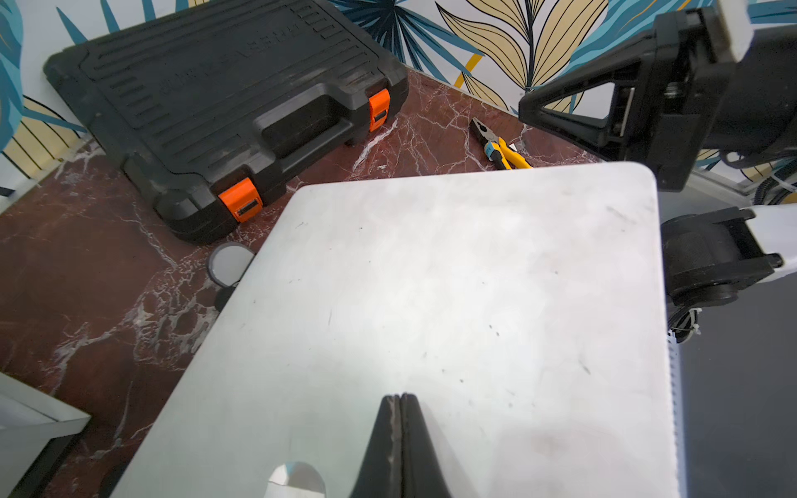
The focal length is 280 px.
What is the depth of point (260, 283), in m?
0.18
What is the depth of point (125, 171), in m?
0.29
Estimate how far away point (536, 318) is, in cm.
10.7
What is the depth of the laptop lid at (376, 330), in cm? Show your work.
Real size ~ 21.8 cm
Edges: (210, 330), (666, 330)
Size in pixels = 666 - 210 = 456 px
Depth = focal length * real size / size in pixels = 280 * 21.8 / 456 = 13.4 cm
